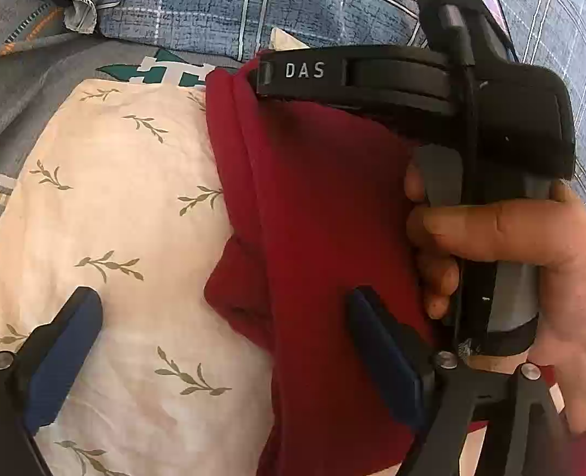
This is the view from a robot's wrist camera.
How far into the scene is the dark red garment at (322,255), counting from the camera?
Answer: roughly 0.130m
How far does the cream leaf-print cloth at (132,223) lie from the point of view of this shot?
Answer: roughly 0.124m
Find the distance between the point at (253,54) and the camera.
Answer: roughly 0.249m
